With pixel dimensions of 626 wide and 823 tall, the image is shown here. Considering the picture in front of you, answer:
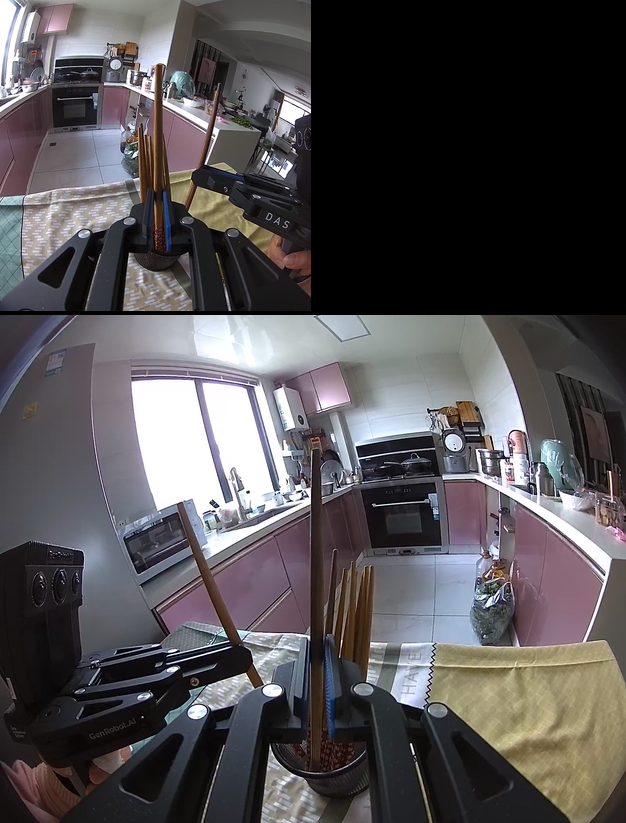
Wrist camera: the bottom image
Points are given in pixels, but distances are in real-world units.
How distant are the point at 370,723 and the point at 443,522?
2.399 meters

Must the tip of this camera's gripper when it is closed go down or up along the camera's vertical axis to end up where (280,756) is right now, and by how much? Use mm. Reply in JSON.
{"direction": "down", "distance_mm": 94}

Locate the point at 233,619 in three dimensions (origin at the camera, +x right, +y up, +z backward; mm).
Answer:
(-340, -141, -969)

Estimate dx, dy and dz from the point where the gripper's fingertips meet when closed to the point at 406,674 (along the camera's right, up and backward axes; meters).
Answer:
(0.125, -0.083, -0.168)

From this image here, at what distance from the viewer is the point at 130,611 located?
0.506 meters

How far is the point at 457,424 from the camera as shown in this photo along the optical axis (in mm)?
1801

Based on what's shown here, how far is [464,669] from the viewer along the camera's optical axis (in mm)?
263

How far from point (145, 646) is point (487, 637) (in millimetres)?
1432

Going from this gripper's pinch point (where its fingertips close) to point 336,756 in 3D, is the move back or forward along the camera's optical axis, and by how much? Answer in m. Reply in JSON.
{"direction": "forward", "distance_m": 0.044}

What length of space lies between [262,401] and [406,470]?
164.5 cm

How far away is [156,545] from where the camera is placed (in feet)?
2.707

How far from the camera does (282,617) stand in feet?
4.154

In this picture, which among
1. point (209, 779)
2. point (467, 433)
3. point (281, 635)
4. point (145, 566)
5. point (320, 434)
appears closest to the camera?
point (209, 779)

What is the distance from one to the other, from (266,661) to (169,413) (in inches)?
73.22

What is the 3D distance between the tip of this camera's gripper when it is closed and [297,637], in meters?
0.297

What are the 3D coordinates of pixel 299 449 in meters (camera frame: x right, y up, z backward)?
(-0.155, 1.497, -2.339)

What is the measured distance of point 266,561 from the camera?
1.160 m

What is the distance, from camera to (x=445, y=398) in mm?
1733

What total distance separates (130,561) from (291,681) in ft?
3.186

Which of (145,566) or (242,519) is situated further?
(242,519)

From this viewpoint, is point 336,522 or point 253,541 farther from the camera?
point 336,522

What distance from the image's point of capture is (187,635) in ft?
1.742

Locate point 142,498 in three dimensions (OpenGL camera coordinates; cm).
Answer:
(-96.5, 49.3, -103.1)

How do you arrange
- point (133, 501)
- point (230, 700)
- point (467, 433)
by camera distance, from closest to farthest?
point (230, 700) < point (133, 501) < point (467, 433)

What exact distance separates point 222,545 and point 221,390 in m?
1.773

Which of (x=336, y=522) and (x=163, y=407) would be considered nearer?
(x=163, y=407)

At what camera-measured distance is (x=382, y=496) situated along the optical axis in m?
2.170
